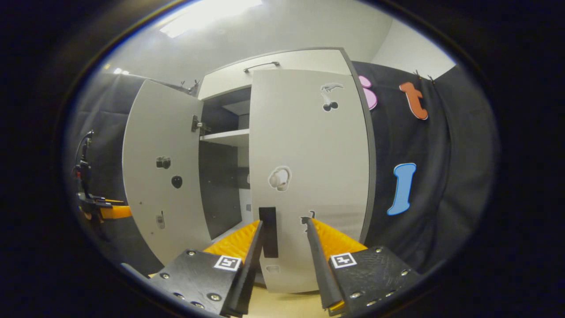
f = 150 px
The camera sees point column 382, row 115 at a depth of 20.4 in.
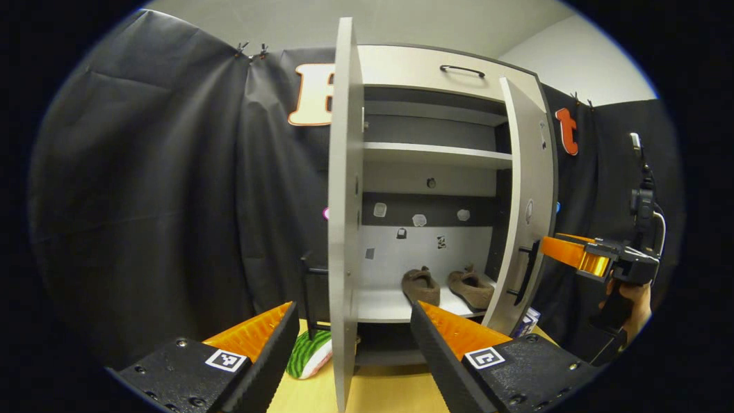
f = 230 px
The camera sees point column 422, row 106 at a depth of 22.5 in.
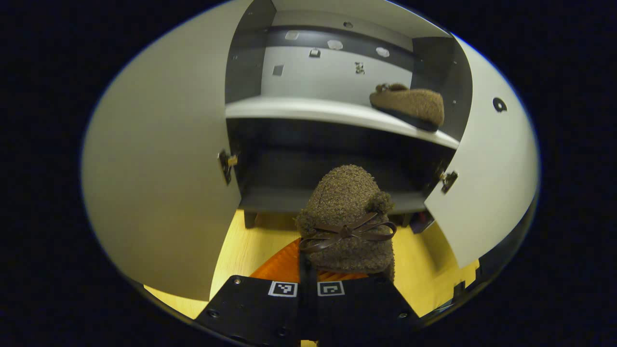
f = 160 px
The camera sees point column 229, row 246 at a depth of 12.8 in.
